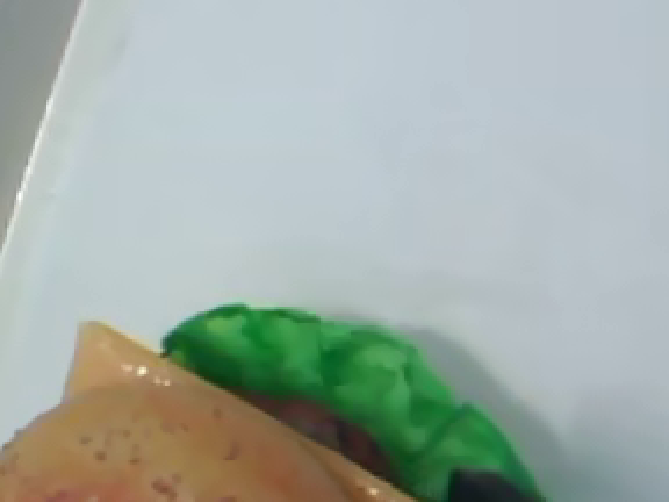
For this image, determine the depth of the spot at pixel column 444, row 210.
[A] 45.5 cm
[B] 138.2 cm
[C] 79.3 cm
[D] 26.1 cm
D
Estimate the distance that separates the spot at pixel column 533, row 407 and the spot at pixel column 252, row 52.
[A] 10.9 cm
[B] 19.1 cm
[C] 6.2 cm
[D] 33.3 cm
A
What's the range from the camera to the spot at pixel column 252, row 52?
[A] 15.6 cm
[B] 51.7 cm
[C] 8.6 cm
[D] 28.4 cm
D
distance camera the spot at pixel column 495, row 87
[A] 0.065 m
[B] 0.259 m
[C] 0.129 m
B
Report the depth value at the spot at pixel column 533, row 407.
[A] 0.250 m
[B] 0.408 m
A
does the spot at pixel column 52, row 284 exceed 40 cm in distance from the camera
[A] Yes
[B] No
B
